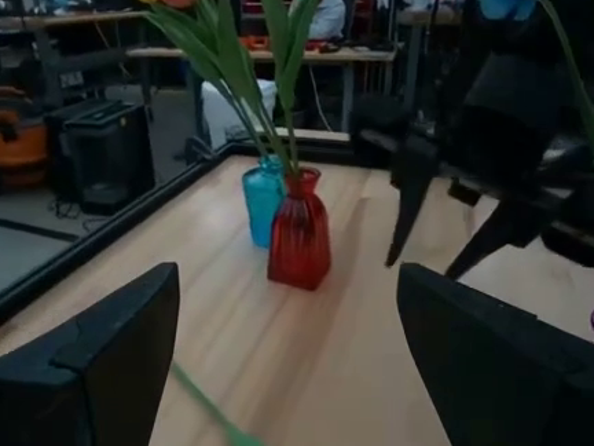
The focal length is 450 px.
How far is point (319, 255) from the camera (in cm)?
43.0
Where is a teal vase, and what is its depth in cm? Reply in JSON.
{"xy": [264, 178], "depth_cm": 48.1}
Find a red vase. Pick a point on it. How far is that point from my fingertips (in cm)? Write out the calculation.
Where the fingertips would meet: pixel (294, 287), depth ≈ 11.0 cm
Red vase: pixel (300, 259), depth ≈ 42.5 cm
Ahead = object depth - fingertip depth = 42.5 - 11.0 = 31.5 cm
Right of the fingertips ≈ 3.5 cm
Down from the fingertips ≈ 2.9 cm
Straight-line distance = sqrt(ahead^2 + right^2 + down^2) = sqrt(31.5^2 + 3.5^2 + 2.9^2) = 31.8 cm
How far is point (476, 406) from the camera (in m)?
0.076
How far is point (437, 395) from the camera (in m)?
0.088
